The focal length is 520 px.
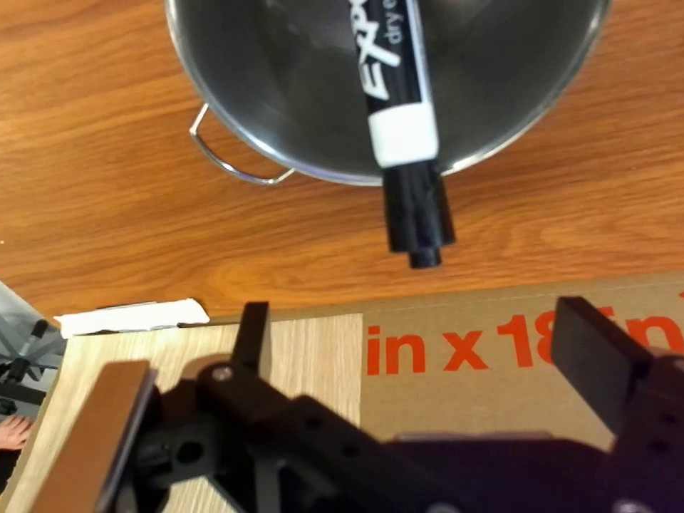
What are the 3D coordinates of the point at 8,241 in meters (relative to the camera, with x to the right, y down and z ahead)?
(-0.199, -0.009, 0.305)

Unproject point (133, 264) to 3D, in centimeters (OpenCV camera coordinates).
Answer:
(-12.7, 0.5, 31.3)

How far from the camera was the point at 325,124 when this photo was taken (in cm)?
16.9

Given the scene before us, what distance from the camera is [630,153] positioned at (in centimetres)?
22.6

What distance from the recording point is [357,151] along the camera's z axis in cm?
16.3

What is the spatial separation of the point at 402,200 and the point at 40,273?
0.286m

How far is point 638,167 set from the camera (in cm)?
23.1

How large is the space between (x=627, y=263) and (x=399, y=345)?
12.7 cm

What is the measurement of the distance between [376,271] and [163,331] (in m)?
0.164

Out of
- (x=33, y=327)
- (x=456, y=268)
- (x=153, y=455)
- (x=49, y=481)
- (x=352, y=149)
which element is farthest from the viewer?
(x=33, y=327)

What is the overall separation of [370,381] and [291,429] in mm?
214

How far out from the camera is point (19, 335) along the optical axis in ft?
6.132

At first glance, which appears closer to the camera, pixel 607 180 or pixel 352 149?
pixel 352 149

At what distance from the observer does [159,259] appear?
0.307m

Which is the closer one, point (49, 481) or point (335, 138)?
point (49, 481)

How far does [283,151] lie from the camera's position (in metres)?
0.154

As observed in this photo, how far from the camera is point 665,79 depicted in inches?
7.84

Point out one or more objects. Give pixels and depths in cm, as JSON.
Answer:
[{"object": "black marker", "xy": [397, 100], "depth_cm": 12.8}, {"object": "silver pot", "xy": [308, 107], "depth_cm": 17.3}]
